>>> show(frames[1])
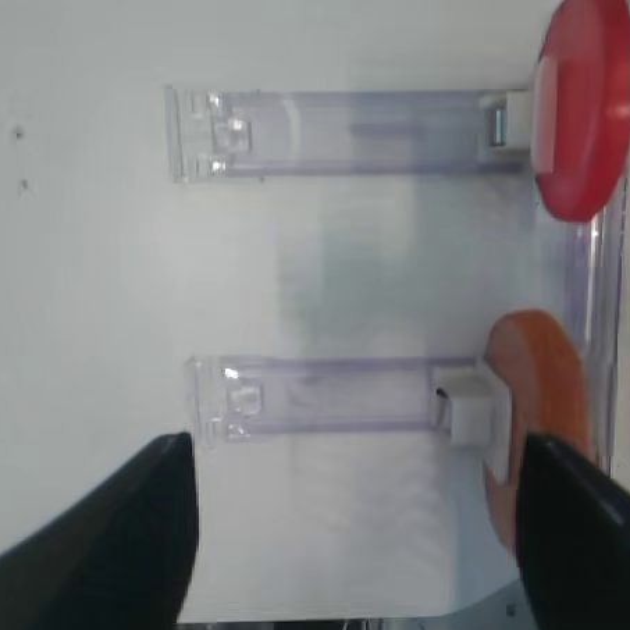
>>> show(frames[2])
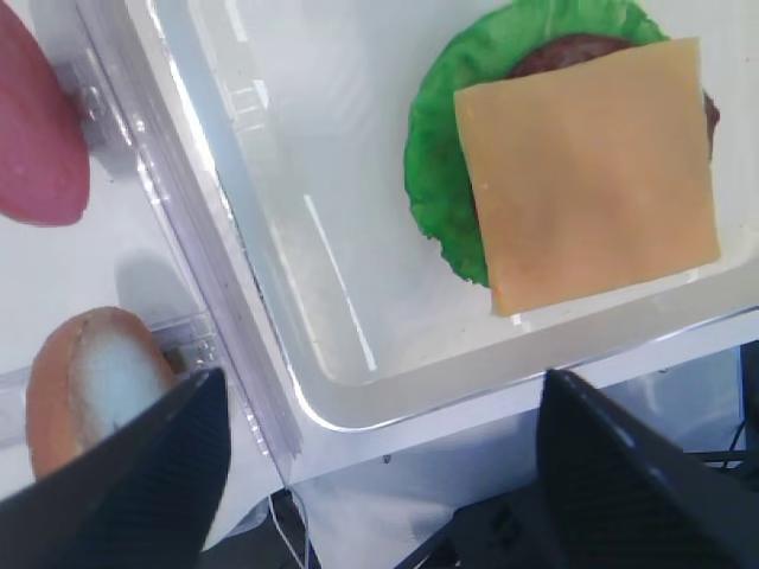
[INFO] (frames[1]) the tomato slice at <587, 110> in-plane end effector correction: 75 mm to the right, then 48 mm up
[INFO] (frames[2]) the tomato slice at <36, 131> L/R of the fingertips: Left
